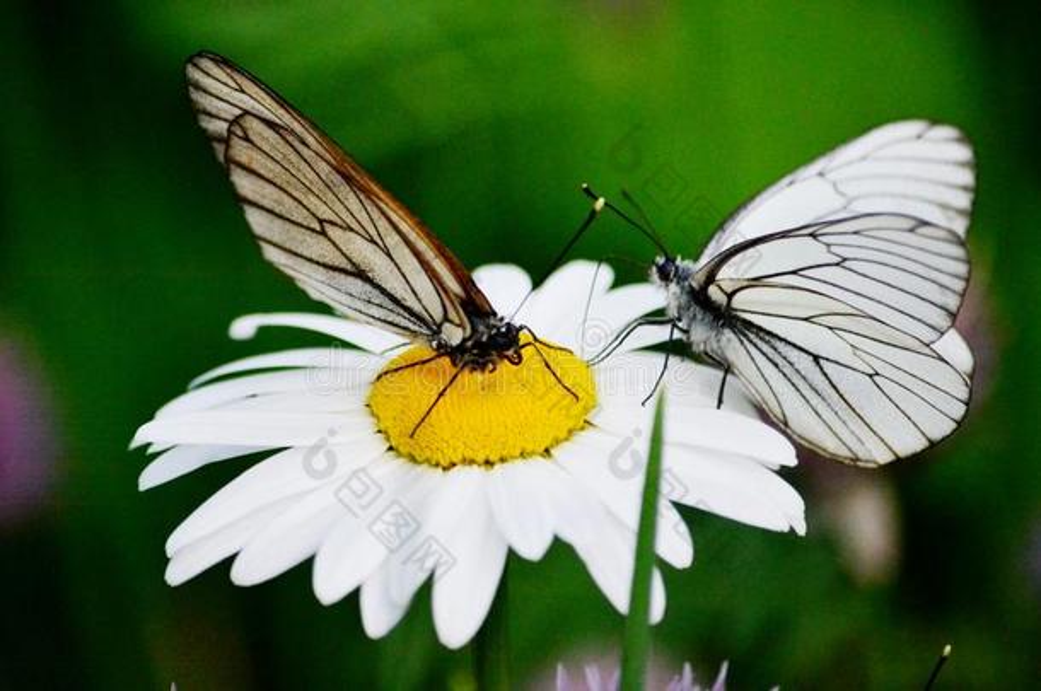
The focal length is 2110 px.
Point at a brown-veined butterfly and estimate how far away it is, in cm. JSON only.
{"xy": [343, 227], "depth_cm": 17.6}
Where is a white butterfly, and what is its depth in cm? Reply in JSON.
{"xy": [842, 292], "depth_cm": 18.2}
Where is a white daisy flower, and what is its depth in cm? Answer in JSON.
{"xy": [461, 456], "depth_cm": 16.1}
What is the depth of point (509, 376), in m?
0.168
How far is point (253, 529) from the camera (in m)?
0.156
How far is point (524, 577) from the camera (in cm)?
21.5
